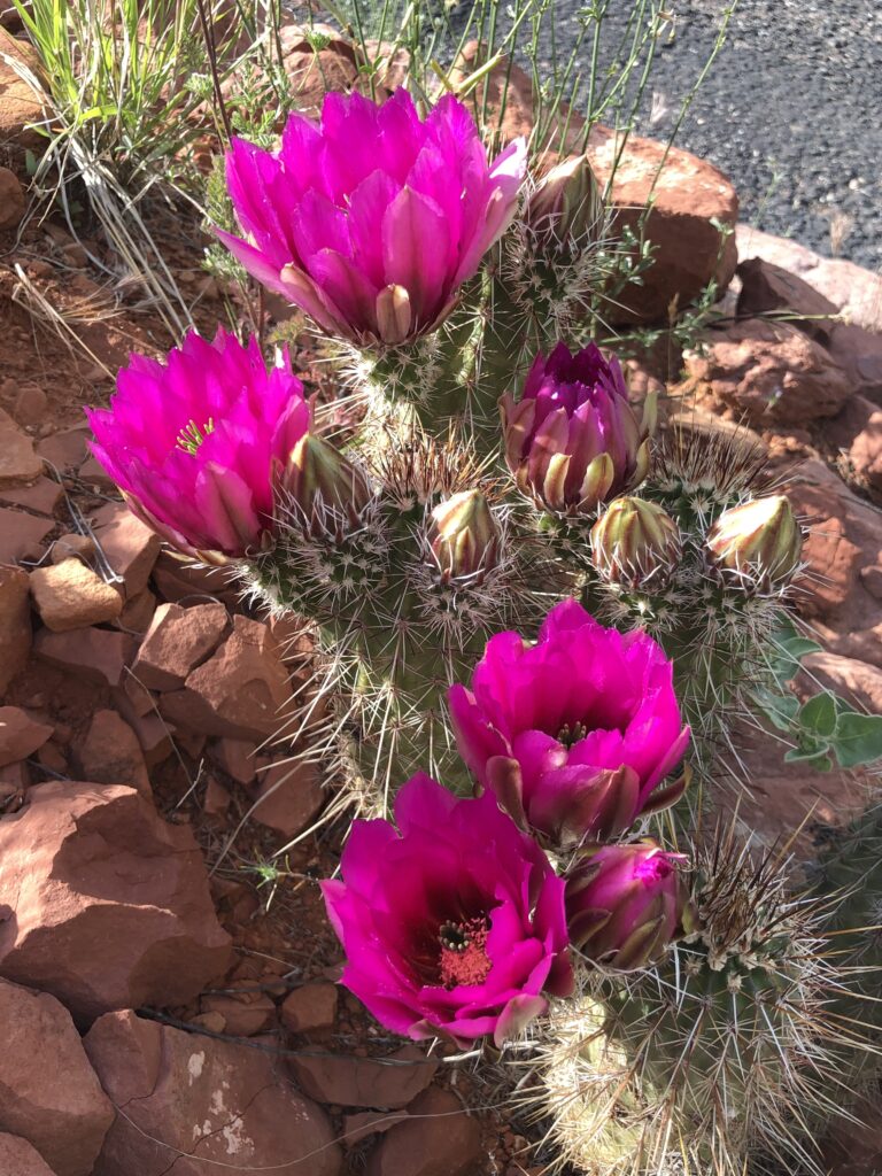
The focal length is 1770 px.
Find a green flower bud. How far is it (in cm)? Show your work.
Location: (325, 485)
Opposite edges: (298, 441), (353, 525)
Apparent span = sqrt((353 - 298)**2 + (525 - 441)**2) = 100 px
True span ~ 2.8 cm
Distance from the camera = focal length * true span / apparent span = 1770 * 2.8 / 100 = 49.6 cm
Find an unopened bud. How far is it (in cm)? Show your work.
Location: (463, 535)
Opposite edges: (463, 577), (464, 490)
Apparent span = sqrt((464 - 463)**2 + (577 - 490)**2) = 87 px
True span ~ 2.4 cm
Distance from the camera = focal length * true span / apparent span = 1770 * 2.4 / 87 = 48.8 cm
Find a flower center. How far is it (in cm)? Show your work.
Location: (463, 952)
Opposite edges: (459, 983), (469, 919)
Apparent span = sqrt((469 - 459)**2 + (983 - 919)**2) = 65 px
True span ~ 1.7 cm
Distance from the camera = focal length * true span / apparent span = 1770 * 1.7 / 65 = 46.3 cm
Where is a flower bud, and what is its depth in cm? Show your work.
Location: (575, 433)
Opposite edges: (565, 343), (580, 515)
Apparent span = sqrt((580 - 565)**2 + (515 - 343)**2) = 173 px
True span ~ 5.1 cm
Distance from the camera = focal length * true span / apparent span = 1770 * 5.1 / 173 = 52.2 cm
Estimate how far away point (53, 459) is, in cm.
66.9
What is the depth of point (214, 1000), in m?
0.585
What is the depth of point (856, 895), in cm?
58.0
